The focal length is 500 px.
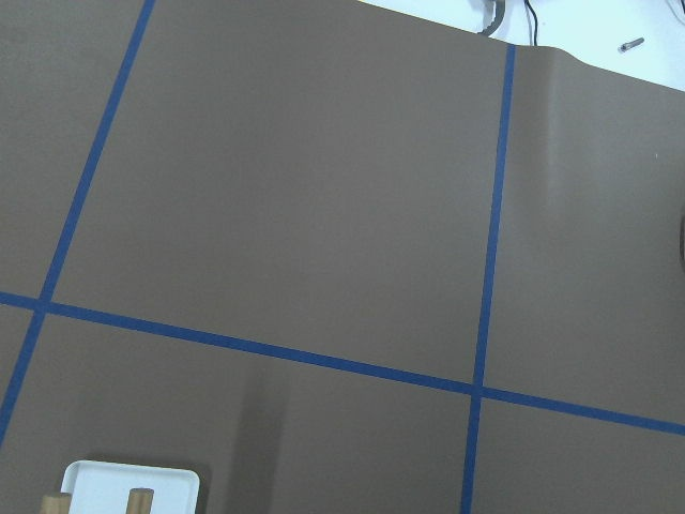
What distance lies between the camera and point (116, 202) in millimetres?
463

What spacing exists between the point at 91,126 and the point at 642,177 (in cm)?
59.0

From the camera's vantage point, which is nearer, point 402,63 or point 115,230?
point 115,230

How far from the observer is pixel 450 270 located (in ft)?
1.638

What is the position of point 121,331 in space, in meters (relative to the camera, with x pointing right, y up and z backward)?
(-0.194, -0.062, -0.435)

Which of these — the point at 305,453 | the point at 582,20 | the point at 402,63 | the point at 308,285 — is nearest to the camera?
the point at 305,453

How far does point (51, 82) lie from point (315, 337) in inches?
13.97

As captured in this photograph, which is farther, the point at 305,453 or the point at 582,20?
the point at 582,20

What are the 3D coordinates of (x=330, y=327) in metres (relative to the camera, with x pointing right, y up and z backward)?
(-0.012, -0.063, -0.465)

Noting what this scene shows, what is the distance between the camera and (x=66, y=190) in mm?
458

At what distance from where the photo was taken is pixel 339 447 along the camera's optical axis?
44.0 centimetres

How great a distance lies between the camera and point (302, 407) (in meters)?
0.443

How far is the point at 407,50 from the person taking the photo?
55.7cm

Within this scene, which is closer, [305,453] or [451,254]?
[305,453]

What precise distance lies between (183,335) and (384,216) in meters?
0.223

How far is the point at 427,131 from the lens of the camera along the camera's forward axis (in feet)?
1.756

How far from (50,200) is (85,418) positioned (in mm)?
197

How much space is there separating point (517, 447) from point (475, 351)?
9.4 cm

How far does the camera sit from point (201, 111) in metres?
0.499

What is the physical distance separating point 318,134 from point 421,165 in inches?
4.41

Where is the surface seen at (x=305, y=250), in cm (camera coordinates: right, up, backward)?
(-3.6, 1.0, -48.1)

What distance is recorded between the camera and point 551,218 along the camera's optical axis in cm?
53.3

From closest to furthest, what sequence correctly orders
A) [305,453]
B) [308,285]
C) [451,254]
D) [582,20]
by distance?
[305,453], [308,285], [451,254], [582,20]
